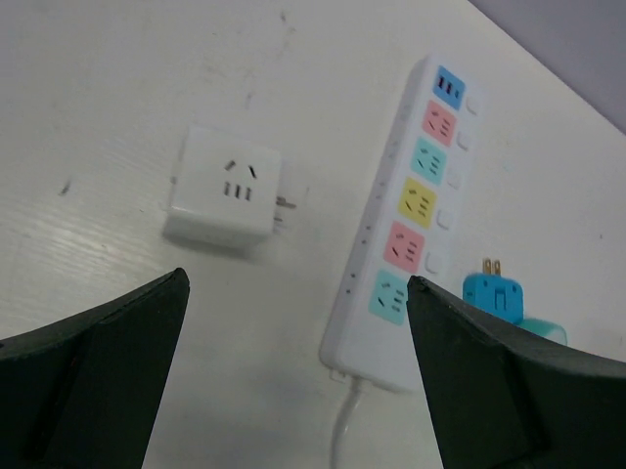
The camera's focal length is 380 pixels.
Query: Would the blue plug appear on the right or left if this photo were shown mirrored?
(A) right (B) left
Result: (B)
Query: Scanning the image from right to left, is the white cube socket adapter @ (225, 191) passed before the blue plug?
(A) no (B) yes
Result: (A)
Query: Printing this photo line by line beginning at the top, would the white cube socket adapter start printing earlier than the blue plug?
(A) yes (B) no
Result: (A)
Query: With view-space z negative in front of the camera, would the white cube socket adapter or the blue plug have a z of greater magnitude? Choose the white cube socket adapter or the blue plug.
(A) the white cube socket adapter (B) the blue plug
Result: (B)
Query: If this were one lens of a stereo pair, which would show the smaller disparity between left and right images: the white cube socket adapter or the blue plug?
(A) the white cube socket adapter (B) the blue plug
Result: (B)
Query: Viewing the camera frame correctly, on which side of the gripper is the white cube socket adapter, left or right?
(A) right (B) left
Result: (B)
